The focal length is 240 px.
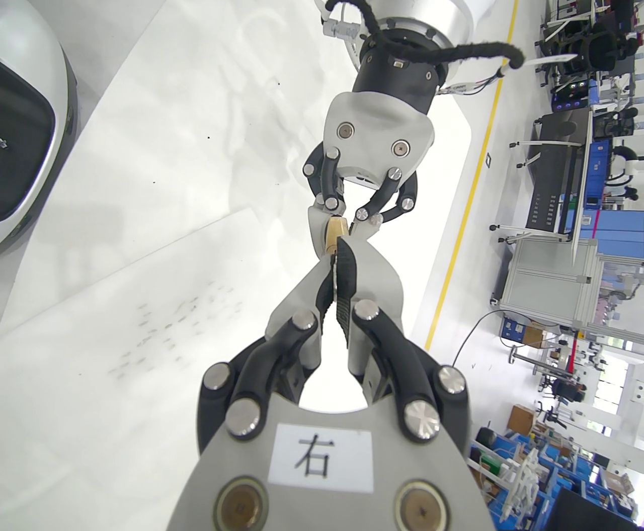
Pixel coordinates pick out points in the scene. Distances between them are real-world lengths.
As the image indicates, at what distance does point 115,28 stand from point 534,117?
4.501 metres

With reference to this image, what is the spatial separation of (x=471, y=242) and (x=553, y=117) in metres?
2.502

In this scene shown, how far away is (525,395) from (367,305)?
22.789 feet

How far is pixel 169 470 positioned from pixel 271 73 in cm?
51.1

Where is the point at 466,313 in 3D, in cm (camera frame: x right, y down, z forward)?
(141.8, 60.0, 242.4)

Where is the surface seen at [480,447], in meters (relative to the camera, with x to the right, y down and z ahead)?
(1.817, 2.303, 2.693)

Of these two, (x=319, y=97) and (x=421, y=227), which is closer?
(x=319, y=97)

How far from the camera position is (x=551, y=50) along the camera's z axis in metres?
3.119

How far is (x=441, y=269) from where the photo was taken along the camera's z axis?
2.028 meters

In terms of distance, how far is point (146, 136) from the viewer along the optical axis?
226 millimetres

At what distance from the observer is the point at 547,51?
124.03 inches

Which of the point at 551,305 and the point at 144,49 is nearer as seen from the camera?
the point at 144,49

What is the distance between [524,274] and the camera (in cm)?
267.8

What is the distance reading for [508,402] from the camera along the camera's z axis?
4.066 metres

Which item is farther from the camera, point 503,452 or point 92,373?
point 503,452

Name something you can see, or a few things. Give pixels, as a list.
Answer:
- key [335,284]

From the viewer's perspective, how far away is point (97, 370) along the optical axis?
0.715ft

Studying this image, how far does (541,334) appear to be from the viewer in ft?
9.463
